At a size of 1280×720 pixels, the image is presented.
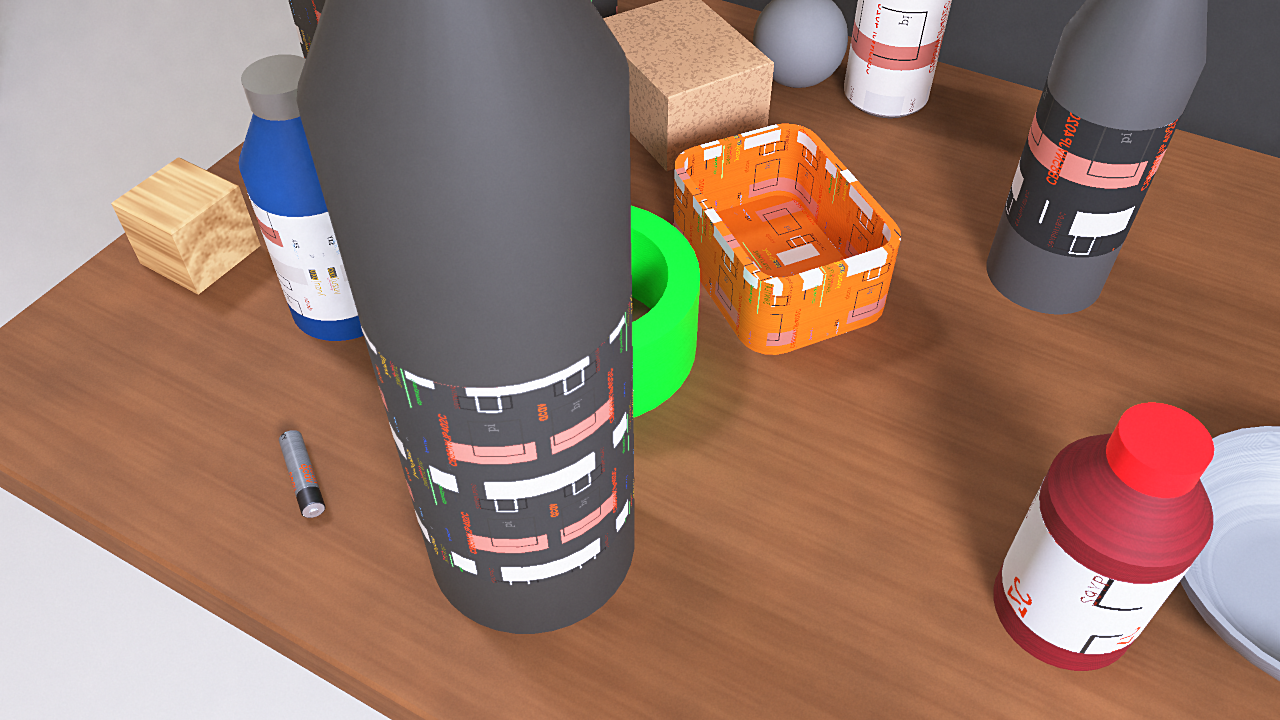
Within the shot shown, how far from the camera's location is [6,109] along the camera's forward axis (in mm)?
1975

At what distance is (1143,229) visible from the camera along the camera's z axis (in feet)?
1.932

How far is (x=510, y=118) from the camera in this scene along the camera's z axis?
0.826 ft

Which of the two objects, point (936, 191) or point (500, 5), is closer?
point (500, 5)

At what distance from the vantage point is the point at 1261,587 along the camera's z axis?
43.7 centimetres

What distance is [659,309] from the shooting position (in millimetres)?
482

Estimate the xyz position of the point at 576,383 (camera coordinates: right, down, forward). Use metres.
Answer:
(-0.019, 0.007, 0.325)

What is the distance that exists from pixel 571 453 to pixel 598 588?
3.83 inches

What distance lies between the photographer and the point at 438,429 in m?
0.332

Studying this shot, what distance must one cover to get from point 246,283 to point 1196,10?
46.6 cm

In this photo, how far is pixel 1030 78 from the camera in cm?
83.3

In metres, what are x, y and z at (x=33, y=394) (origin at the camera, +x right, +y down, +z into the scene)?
(-0.293, 0.017, 0.512)

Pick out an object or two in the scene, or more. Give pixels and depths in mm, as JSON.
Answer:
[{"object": "bottle", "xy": [1107, 538], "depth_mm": 360}, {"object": "block", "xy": [187, 224], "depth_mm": 530}]

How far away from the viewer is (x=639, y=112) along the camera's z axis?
62.5 cm

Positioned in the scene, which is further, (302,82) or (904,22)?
(904,22)

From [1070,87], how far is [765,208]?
181 mm

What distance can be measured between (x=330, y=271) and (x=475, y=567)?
7.10 inches

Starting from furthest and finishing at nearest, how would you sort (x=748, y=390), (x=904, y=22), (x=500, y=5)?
(x=904, y=22)
(x=748, y=390)
(x=500, y=5)
